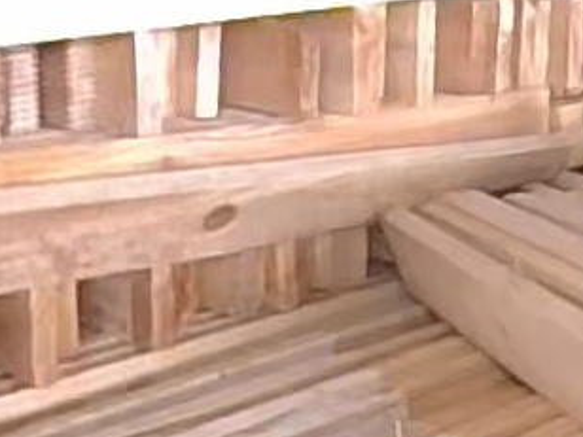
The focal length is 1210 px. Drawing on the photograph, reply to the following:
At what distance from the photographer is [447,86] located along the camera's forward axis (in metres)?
0.75

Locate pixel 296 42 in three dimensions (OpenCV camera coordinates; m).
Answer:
(0.003, -0.095, 0.658)

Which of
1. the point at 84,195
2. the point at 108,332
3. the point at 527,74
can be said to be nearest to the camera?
the point at 84,195

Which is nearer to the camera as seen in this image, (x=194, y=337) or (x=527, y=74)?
(x=194, y=337)

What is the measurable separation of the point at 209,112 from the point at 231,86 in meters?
0.02

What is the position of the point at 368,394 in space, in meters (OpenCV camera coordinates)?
(0.035, 0.079, 0.556)

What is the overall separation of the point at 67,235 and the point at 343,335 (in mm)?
175

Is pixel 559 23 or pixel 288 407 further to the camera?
pixel 559 23

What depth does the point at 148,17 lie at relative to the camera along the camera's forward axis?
58.4 centimetres

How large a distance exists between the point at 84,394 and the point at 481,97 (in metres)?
0.30

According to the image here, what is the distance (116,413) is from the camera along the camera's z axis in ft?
1.86

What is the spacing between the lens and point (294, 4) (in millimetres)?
631

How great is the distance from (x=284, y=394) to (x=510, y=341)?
0.354 feet

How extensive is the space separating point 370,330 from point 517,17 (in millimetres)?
236

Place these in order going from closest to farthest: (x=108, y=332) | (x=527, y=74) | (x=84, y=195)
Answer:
(x=84, y=195) → (x=108, y=332) → (x=527, y=74)

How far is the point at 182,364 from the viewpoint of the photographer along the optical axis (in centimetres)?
62.7

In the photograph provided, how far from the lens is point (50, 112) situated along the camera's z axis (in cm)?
63.9

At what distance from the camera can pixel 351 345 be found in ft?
2.10

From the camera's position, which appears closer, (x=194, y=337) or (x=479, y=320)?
(x=479, y=320)

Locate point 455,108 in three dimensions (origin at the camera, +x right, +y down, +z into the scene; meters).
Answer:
(0.099, -0.067, 0.731)

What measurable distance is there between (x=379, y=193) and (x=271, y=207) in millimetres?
73

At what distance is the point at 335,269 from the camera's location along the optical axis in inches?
27.54

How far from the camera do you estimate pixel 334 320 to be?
0.68 m
